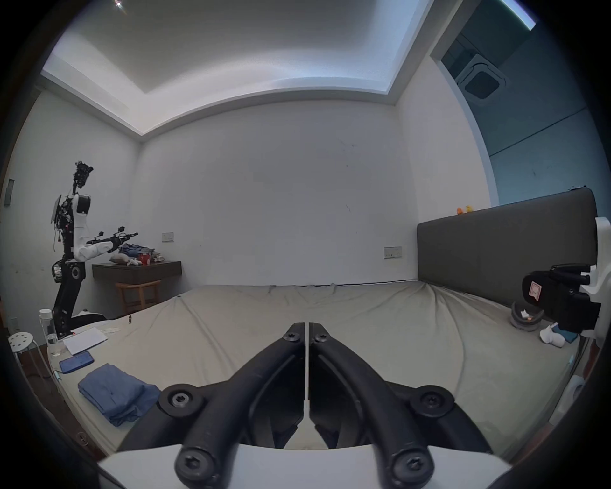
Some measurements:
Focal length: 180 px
> Does the point at (391, 271) appear deeper in the image than the point at (426, 319)? Answer yes or no.
yes
> So how far away from us is the point at (193, 293) in this picture?
The depth of the point at (193, 293) is 119 cm.
> What's the spatial distance between the point at (343, 231) and the point at (391, 271)?
The segment joining the point at (343, 231) and the point at (391, 271) has a length of 55 cm.
> Less than 80 cm from the camera: is that where the point at (343, 231) is? Answer yes or no.
no
